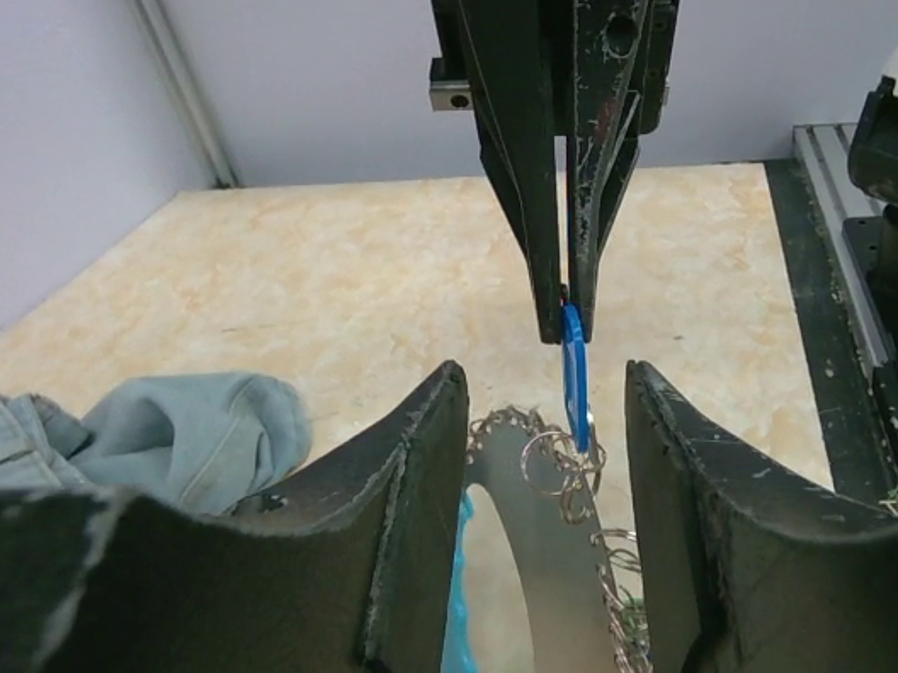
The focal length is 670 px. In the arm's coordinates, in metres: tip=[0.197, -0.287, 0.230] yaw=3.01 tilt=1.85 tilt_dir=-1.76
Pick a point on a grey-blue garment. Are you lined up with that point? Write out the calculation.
Grey-blue garment: at (199, 441)
Where the gripper would land if lowered straight down: below the picture
Offset right in the picture ≈ -0.230 m
Offset up in the picture ≈ 0.152 m
Picture right, in the arm's axes = (cos(yaw), sin(yaw)) = (cos(3.01), sin(3.01)) = (-0.991, 0.131)
Picture up, in the arm's axes = (-sin(yaw), cos(yaw)) = (-0.131, -0.991)
Move = offset right × picture right + offset up × picture up = -0.230 × (-0.991, 0.131) + 0.152 × (-0.131, -0.991) = (0.208, -0.181) m
Goal = tip + move = (0.197, -0.287) + (0.208, -0.181) = (0.405, -0.468) m
Length of the move = √(0.208² + (-0.181)²) = 0.276 m
Lined up (within 0.02 m)? 0.276 ≥ 0.02, so no
